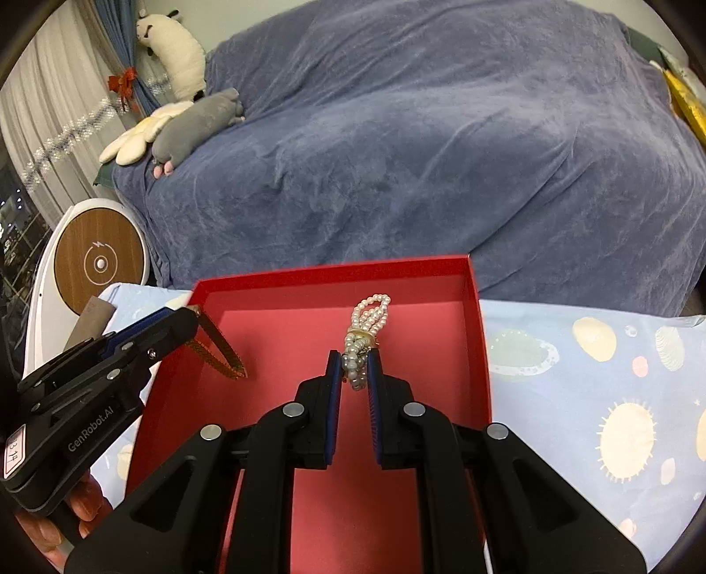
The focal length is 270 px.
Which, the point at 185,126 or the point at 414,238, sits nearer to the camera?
the point at 414,238

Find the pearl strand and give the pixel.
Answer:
(366, 329)

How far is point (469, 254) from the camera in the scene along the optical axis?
22.59 inches

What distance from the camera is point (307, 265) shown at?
2.548 ft

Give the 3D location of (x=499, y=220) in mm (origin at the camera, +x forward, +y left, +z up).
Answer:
(507, -310, 140)

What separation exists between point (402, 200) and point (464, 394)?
48.3 centimetres

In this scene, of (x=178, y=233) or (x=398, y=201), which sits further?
(x=178, y=233)

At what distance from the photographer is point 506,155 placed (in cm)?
43.3

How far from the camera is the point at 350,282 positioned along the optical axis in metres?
0.21

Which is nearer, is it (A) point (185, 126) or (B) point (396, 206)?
(B) point (396, 206)

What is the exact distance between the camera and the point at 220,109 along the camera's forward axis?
831mm

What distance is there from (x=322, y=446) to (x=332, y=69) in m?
1.03

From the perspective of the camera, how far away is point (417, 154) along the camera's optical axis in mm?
500

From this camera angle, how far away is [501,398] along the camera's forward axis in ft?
0.49

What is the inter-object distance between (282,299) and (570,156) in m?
0.61

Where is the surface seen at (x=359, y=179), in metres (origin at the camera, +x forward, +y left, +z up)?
(0.569, -0.014, 0.236)

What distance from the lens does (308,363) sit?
0.20m

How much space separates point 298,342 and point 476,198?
473 mm
